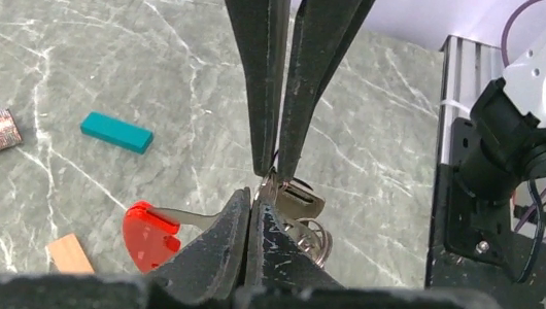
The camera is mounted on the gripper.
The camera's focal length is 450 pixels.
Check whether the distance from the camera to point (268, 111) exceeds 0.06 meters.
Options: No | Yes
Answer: Yes
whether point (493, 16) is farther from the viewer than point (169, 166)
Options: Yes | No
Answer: Yes
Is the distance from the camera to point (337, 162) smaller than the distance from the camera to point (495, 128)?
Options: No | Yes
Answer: No
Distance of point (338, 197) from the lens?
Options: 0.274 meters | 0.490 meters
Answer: 0.490 meters
